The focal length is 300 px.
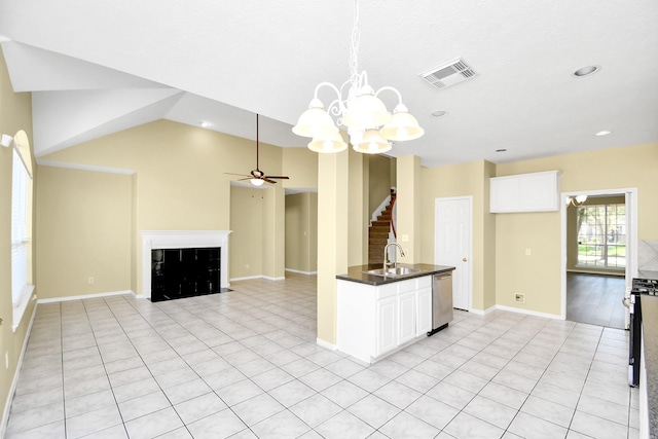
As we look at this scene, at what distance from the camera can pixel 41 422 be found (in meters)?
2.24

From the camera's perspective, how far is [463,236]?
545cm

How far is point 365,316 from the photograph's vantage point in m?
3.23

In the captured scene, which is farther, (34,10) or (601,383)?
(601,383)

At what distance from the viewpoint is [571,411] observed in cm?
242

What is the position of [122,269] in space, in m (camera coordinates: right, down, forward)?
(-4.26, 1.04, 6.29)

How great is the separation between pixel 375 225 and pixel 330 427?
6.76 metres

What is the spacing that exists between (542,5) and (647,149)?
4.12m

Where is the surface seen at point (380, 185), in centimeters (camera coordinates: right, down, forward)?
(160, -105, 941)

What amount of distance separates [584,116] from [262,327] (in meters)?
4.71

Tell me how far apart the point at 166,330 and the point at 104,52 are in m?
3.48

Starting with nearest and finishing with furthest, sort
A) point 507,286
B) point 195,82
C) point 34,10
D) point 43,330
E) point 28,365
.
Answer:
point 34,10
point 195,82
point 28,365
point 43,330
point 507,286

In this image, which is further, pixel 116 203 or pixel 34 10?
pixel 116 203

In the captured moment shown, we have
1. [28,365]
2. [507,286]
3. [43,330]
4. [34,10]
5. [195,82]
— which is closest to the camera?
[34,10]

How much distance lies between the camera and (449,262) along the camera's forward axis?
562 cm

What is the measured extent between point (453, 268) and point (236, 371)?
3105mm

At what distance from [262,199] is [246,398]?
21.1 ft

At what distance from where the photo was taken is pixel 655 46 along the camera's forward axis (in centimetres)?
205

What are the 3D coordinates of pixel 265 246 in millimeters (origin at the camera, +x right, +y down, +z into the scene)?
(-1762, 745, 8492)

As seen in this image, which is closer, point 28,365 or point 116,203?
point 28,365

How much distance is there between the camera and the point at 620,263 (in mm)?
9336

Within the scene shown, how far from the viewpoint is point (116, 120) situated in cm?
479

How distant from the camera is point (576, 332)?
4.24 meters
